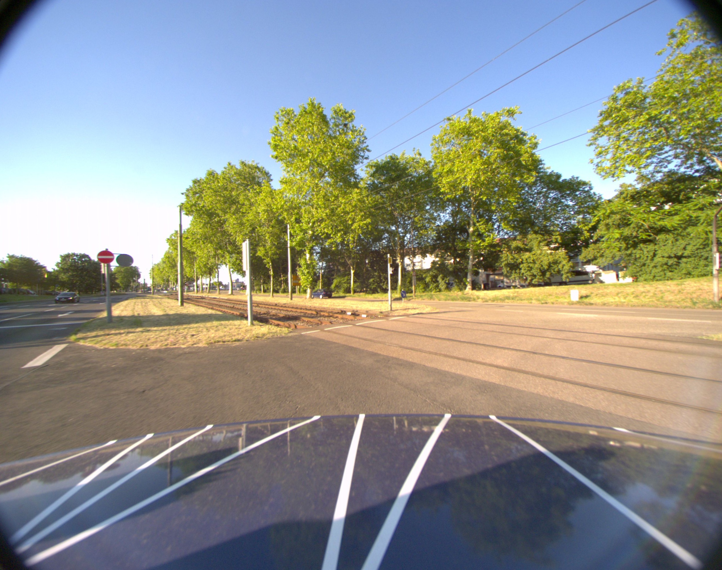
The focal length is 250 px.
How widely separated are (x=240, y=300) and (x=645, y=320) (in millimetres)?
34423

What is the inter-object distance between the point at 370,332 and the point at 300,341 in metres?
2.43

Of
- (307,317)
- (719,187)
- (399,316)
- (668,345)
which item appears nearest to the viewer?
(668,345)

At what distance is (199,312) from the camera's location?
1638cm

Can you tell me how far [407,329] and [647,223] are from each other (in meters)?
27.6

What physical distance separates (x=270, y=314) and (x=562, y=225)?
38.3 meters

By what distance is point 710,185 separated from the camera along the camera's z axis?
62.2 ft

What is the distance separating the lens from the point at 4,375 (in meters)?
5.23

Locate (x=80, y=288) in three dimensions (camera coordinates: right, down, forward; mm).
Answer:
(-86903, 272, 78204)

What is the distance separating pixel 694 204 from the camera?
62.4 ft

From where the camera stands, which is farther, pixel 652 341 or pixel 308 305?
pixel 308 305

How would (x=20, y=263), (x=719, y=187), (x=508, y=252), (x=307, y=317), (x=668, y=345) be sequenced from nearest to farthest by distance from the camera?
(x=668, y=345), (x=307, y=317), (x=719, y=187), (x=508, y=252), (x=20, y=263)

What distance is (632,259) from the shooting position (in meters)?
27.6

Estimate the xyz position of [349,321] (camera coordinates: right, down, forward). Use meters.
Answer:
(-0.67, 1.70, 12.93)

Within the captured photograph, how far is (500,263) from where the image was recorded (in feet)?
97.2

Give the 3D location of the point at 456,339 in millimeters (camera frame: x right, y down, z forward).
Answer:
(2746, 1504, 7423)

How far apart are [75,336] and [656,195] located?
40580 mm

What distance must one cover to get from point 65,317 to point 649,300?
3845cm

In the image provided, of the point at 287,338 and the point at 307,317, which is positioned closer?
the point at 287,338

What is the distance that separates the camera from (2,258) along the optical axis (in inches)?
2130

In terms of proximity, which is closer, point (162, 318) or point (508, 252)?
point (162, 318)

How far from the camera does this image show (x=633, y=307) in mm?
16289

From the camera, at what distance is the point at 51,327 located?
12.1 m
